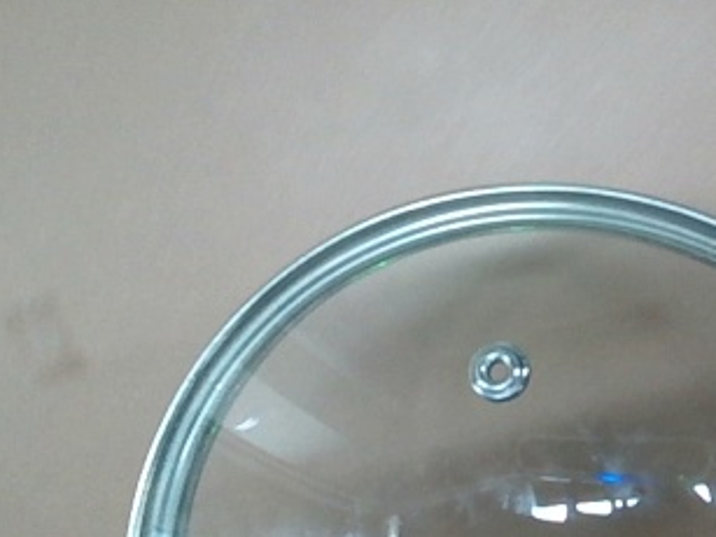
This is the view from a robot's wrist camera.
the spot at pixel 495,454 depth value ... 0.292 m
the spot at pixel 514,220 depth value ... 0.175 m
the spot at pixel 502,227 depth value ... 0.177 m
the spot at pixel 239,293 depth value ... 0.327 m
